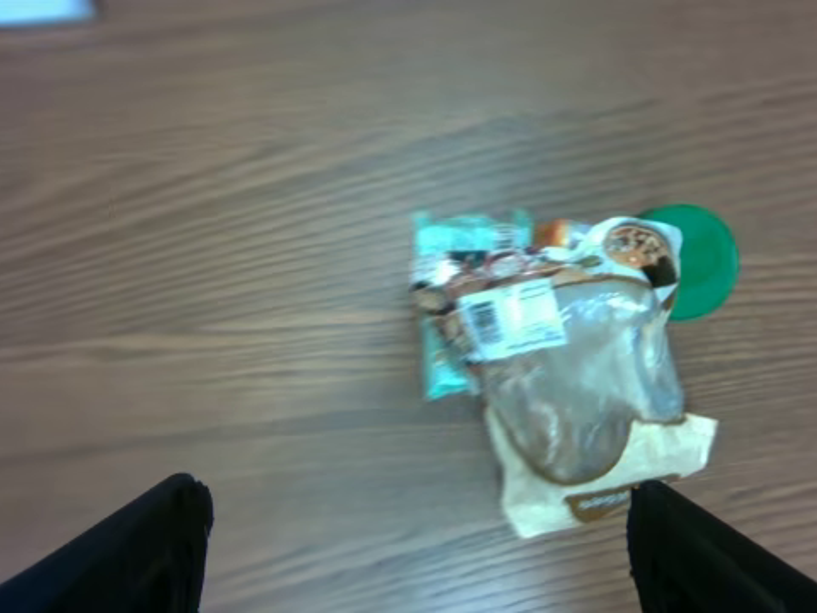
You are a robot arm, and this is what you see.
Question: my fingertips and the barcode at x=482, y=312: how far apart in m? Just the number.
Answer: 0.205

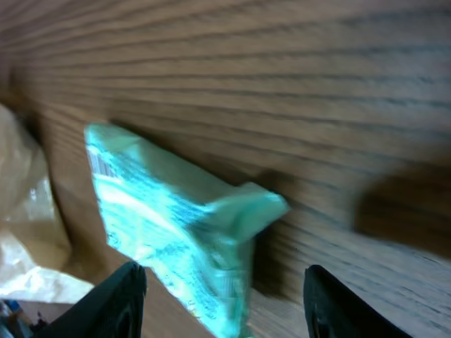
Question: my fingertips and the barcode: how far apart in m? Just the number.
Answer: 0.093

